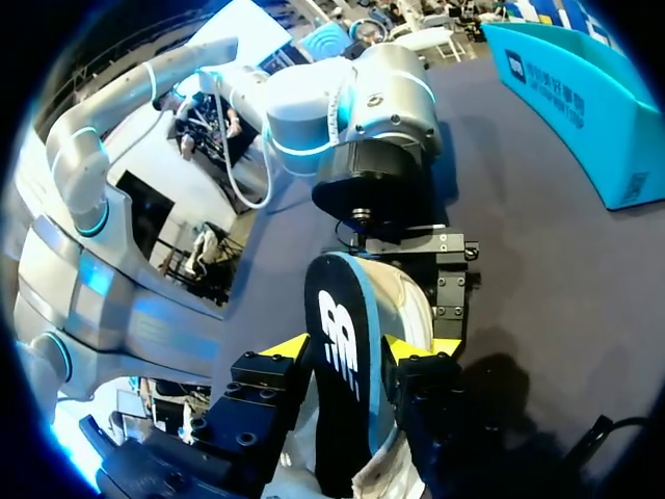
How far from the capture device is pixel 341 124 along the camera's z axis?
222 millimetres

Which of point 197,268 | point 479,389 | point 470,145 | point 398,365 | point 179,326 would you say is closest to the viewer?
point 398,365

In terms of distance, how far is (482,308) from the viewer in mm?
162

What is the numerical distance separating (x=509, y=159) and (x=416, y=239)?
19.7 centimetres

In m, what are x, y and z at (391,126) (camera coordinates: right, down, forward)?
(0.037, -0.110, 0.160)

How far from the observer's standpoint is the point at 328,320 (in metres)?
0.107

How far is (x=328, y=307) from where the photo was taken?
0.106 m

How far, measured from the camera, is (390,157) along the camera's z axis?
10.9 centimetres

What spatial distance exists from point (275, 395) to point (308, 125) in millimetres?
255

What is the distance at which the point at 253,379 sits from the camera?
0.071 m

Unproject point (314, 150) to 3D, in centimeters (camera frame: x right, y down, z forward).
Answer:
(-4.4, -14.3, 27.1)

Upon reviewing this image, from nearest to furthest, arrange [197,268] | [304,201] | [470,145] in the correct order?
[470,145] → [304,201] → [197,268]

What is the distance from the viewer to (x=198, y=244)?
1.740 metres

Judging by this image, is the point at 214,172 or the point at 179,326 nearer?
the point at 179,326

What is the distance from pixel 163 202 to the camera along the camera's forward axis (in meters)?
1.757

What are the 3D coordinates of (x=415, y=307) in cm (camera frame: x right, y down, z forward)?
(3.8, 2.9, 11.7)

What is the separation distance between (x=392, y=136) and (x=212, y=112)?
1713 millimetres

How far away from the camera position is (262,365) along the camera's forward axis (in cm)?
7.8

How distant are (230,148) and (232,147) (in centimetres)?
1.7

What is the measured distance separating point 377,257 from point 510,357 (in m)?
0.143

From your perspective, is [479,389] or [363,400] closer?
[363,400]

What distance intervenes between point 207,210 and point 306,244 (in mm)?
2967

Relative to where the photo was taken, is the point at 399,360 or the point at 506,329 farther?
the point at 506,329
